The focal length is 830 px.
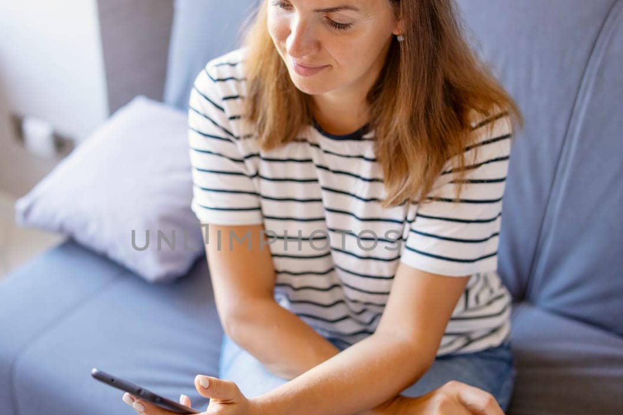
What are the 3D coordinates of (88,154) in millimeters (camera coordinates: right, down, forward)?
(-418, -100, 1530)

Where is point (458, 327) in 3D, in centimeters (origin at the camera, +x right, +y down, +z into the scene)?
(21, 17, 120)

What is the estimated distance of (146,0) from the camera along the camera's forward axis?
1.89m

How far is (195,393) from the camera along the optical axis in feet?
4.12

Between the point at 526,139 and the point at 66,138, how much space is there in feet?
3.72

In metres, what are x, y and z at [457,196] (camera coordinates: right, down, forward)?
(0.18, -0.01, 1.05)

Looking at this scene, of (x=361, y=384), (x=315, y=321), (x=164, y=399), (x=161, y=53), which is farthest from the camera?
(x=161, y=53)

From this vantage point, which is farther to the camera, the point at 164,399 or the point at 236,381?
the point at 236,381

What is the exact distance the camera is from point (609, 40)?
4.28 ft

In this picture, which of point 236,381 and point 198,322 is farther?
point 198,322

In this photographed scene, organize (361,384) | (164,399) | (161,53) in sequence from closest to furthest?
1. (164,399)
2. (361,384)
3. (161,53)

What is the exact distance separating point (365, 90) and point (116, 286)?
0.62 metres

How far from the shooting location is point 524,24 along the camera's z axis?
1355mm

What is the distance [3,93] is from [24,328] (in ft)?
2.89

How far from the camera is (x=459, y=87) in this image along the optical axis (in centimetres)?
105

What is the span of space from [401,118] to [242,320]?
0.35 metres

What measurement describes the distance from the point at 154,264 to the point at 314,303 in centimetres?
33

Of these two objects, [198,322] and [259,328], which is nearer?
[259,328]

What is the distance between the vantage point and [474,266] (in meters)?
1.08

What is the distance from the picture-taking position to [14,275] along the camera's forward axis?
1455 mm

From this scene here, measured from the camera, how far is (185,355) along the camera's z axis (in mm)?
1316

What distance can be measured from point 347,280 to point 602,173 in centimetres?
45

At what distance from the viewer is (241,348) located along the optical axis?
1.17 meters
